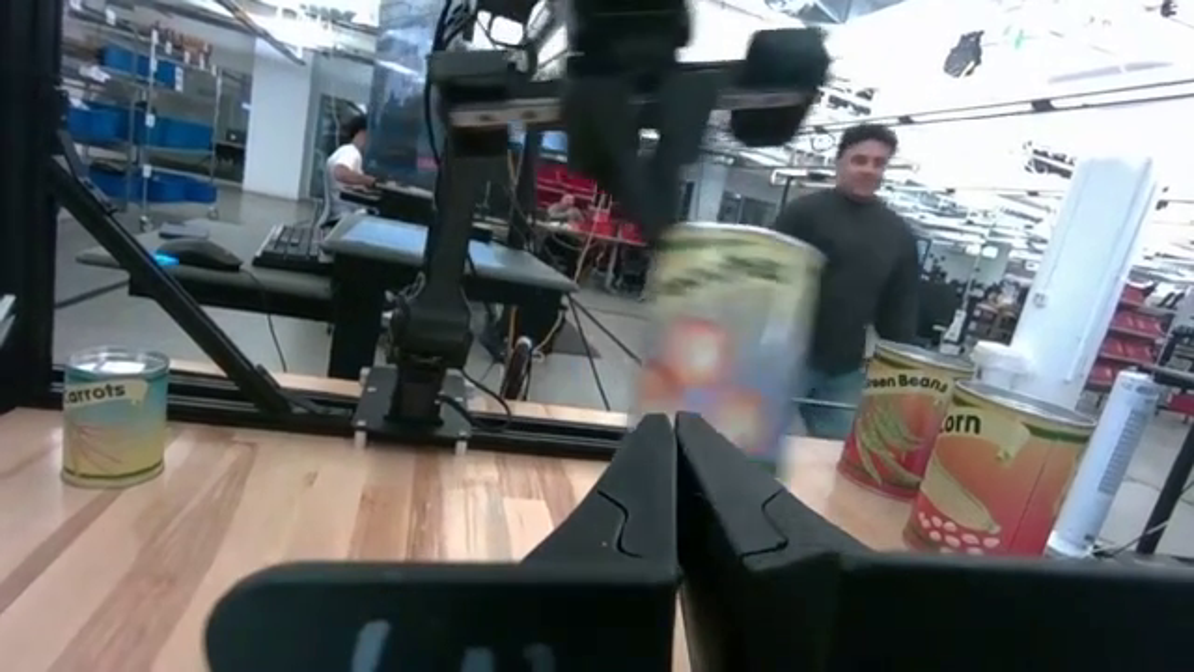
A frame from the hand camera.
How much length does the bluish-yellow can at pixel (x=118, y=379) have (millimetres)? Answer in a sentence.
My estimate is 115 mm.

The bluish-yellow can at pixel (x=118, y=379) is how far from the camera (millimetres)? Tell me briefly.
Estimated at 478 mm.

